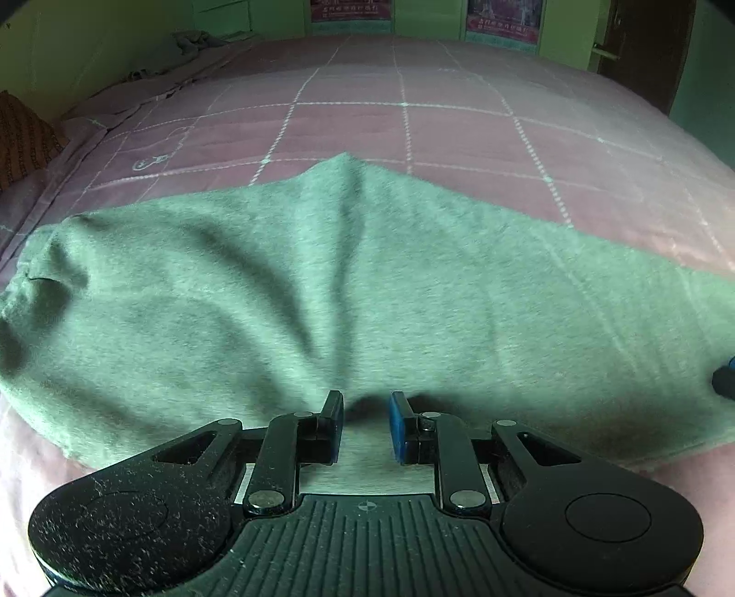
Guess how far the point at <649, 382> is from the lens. roughly 16.7 cm
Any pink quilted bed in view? yep
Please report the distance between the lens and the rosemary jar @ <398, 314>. not in the image
